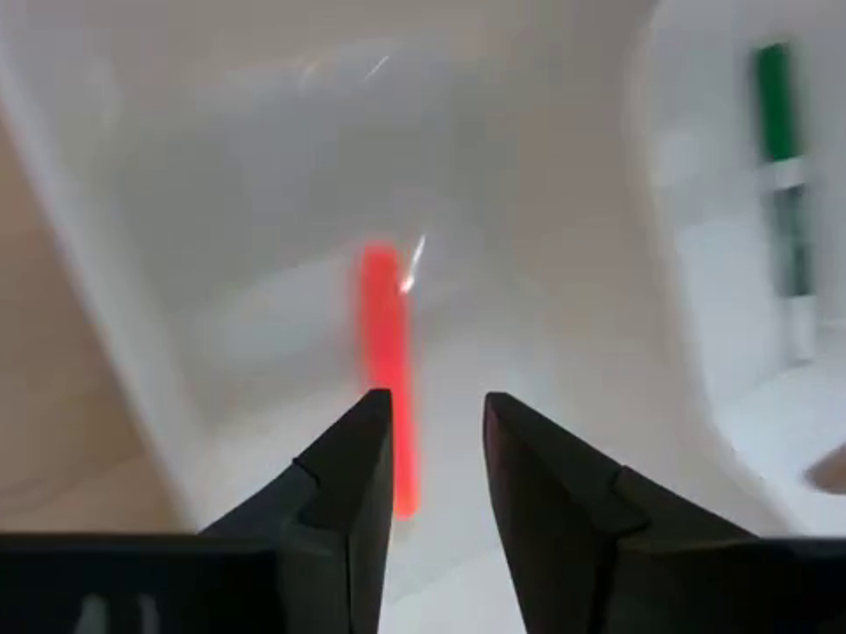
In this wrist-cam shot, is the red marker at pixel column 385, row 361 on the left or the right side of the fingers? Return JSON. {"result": "left"}
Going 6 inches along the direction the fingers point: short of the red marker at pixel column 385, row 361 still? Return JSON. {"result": false}
